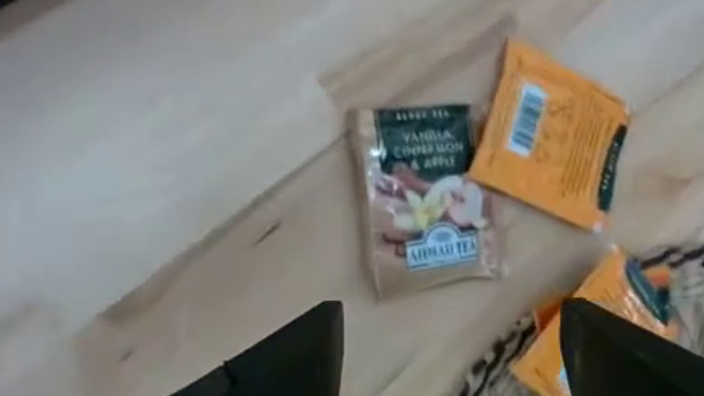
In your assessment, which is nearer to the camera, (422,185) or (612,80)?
(422,185)

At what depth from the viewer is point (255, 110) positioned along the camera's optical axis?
0.198 m

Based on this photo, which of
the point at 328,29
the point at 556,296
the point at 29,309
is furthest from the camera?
the point at 556,296

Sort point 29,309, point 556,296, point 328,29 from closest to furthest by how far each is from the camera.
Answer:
point 29,309 < point 328,29 < point 556,296

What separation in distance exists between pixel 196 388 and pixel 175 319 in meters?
0.128

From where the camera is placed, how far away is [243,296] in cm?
19.6

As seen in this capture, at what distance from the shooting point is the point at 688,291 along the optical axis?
0.799ft

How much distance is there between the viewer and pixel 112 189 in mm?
185

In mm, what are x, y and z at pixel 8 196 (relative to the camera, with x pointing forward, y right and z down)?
(178, -108, 0)

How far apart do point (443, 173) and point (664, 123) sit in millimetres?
127

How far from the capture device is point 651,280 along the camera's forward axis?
230mm

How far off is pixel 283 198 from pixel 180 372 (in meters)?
0.073

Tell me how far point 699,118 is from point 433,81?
0.150 meters

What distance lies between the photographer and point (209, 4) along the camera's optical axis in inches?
7.64

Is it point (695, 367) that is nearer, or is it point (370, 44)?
point (695, 367)

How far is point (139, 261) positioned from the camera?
187 millimetres

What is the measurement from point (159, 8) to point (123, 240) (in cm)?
8.0

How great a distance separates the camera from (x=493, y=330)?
0.223m

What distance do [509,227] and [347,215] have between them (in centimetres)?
7.4

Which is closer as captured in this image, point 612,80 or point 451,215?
point 451,215

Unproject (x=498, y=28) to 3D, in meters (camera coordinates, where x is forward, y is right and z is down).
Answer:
(0.224, 0.063, -0.073)

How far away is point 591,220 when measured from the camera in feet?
0.754

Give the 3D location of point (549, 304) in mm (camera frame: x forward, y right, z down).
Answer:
(221, 87, 47)
